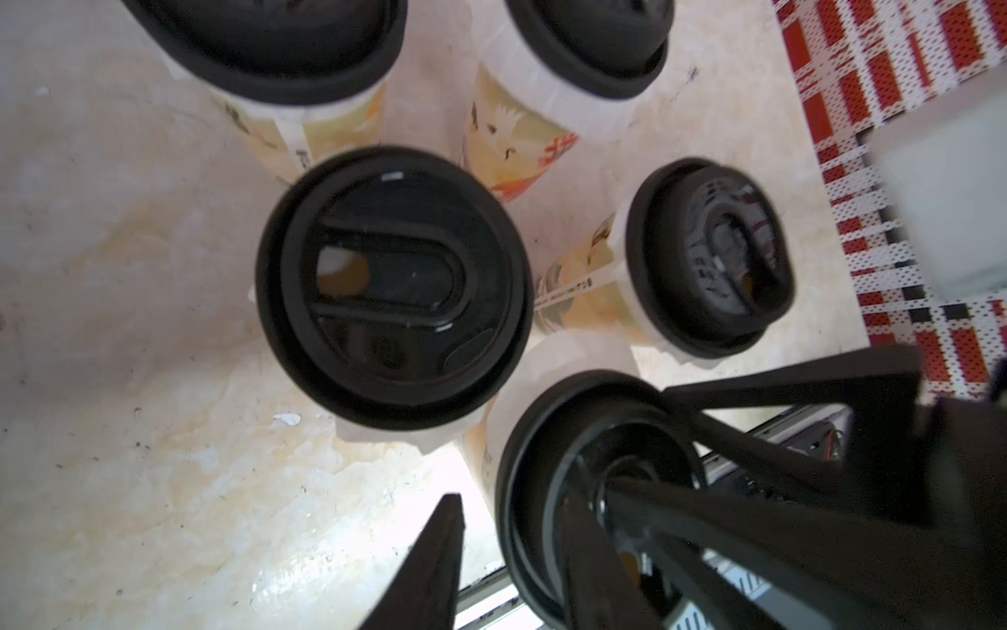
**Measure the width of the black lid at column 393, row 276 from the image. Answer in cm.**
8.2 cm

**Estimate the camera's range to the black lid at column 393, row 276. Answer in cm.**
10.8 cm

